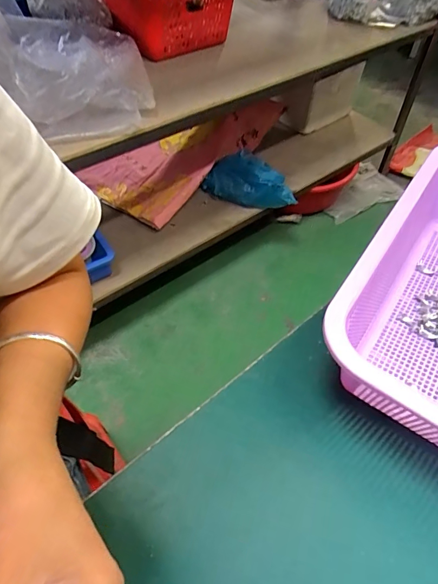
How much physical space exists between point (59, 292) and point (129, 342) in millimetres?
853

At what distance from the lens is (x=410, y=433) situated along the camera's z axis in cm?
29.0

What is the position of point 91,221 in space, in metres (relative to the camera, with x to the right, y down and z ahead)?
(-0.096, -0.053, 0.299)

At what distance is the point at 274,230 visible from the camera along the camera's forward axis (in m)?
1.40

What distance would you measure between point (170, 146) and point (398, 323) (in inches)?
45.66

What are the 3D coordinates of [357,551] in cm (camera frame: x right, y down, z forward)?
(8.7, 16.2, 24.9)

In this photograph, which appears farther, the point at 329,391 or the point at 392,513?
the point at 329,391

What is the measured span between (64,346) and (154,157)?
108.2 cm

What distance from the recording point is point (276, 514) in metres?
0.26

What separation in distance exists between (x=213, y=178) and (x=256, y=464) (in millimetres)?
1031

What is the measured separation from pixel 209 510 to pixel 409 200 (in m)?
0.28

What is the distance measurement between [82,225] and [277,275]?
1.05 meters

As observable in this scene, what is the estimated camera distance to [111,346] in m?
1.14

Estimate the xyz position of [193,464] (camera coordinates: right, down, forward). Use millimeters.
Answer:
(-18, 119, 275)

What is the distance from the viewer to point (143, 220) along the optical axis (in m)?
1.13

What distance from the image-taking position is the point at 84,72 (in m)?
0.81

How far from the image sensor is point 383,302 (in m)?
0.35

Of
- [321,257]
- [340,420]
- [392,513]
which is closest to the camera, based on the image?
[392,513]

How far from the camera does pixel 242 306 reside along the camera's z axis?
4.015 feet

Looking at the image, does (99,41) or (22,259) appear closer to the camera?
(22,259)

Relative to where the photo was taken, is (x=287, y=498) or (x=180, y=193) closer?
(x=287, y=498)

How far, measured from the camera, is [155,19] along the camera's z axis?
89.6 centimetres

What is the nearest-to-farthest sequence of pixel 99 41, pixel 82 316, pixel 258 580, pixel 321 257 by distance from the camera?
pixel 258 580 < pixel 82 316 < pixel 99 41 < pixel 321 257
